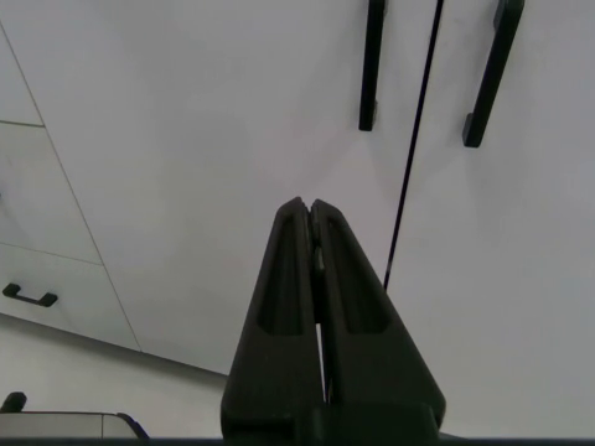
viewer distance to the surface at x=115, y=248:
537 mm.
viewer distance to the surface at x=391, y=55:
304 mm.
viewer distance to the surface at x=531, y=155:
323 mm.
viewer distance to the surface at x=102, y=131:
419 mm.
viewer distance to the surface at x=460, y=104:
314 mm.
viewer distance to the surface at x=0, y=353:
801 mm.
